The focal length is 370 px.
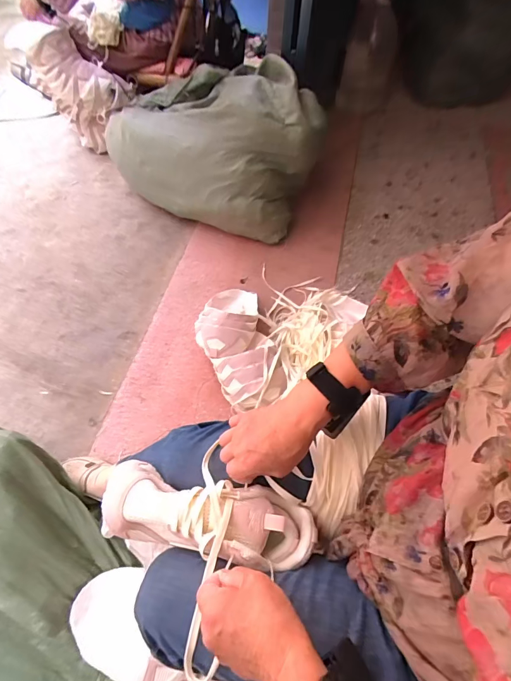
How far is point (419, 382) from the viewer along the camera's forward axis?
36.0 centimetres

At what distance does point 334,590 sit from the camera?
37.9 centimetres

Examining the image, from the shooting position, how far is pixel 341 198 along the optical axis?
1.35 m

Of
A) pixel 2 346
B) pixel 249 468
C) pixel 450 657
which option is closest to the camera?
pixel 450 657

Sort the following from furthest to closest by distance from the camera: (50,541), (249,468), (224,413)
1. (224,413)
2. (50,541)
3. (249,468)

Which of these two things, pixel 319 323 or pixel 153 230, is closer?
pixel 319 323

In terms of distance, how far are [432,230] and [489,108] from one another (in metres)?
1.06

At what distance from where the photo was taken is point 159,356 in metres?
1.02

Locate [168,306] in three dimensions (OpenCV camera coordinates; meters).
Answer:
(-0.265, -0.103, 1.116)

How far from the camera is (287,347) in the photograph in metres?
0.95

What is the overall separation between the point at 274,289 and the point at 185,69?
948 mm

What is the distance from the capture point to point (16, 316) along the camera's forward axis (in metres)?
1.13

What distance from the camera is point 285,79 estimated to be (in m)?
1.07

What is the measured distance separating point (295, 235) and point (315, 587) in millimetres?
1068

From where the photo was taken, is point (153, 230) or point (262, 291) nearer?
point (262, 291)

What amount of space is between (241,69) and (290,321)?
0.88 metres

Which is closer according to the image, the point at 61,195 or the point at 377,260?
the point at 377,260

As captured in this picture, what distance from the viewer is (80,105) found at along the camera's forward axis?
1.37 metres

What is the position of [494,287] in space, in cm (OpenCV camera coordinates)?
(18.7, -4.2, 28.7)

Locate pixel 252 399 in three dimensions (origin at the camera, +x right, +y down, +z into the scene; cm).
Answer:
(-0.6, 13.5, 83.5)

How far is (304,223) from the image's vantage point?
1.27 m

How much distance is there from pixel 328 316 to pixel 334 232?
46.3 centimetres

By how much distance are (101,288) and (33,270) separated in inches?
10.58
